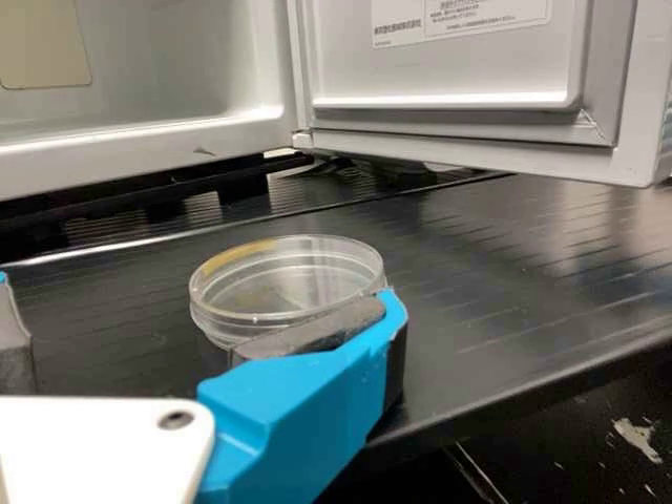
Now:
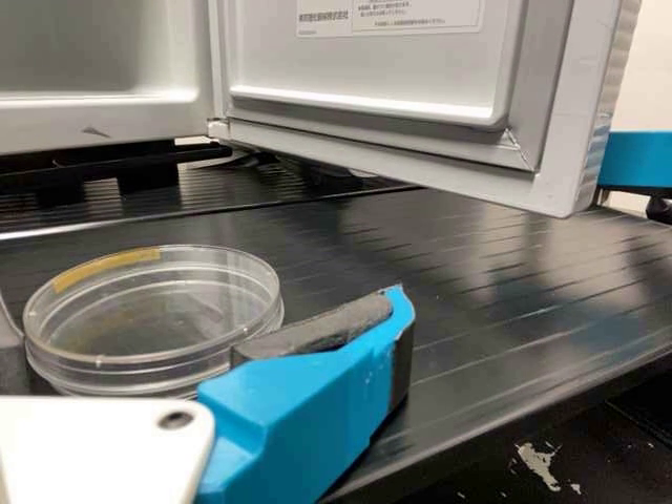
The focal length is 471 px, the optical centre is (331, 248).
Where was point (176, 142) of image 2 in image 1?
[265, 155]
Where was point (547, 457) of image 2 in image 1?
[646, 430]
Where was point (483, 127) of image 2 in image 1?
[558, 110]
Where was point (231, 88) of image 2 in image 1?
[313, 102]
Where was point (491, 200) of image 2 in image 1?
[569, 176]
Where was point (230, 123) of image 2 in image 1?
[313, 133]
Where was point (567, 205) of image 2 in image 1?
[647, 175]
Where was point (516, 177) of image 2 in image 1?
[593, 154]
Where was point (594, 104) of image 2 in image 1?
[667, 77]
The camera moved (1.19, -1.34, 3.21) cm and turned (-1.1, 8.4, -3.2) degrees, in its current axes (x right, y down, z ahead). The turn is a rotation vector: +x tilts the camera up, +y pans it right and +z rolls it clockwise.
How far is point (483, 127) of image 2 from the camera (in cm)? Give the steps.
In image 1: (558, 110)
Lens distortion: small
With the camera's turn undone = (558, 110) rotated by (1.1, -8.4, 3.2) degrees = (486, 119)
Parallax in y = 119 − 127 = -8 px, too small to triangulate
Depth by eye ≈ 24.6 cm
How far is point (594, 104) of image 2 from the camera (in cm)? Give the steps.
In image 1: (667, 77)
Lens distortion: small
With the camera's turn undone = (667, 77) rotated by (1.1, -8.4, 3.2) degrees = (582, 98)
Parallax in x = 582 − 594 = -12 px
Pixels from centre = 582 − 331 = 251 px
Depth = (focal length × move right − pixels from centre × move ahead) / parallax = (471 × 1.19 − 251 × 3.21) / (-12) = (560.49 − 805.71) / (-12) = -245.22 / (-12) = 20.4 cm
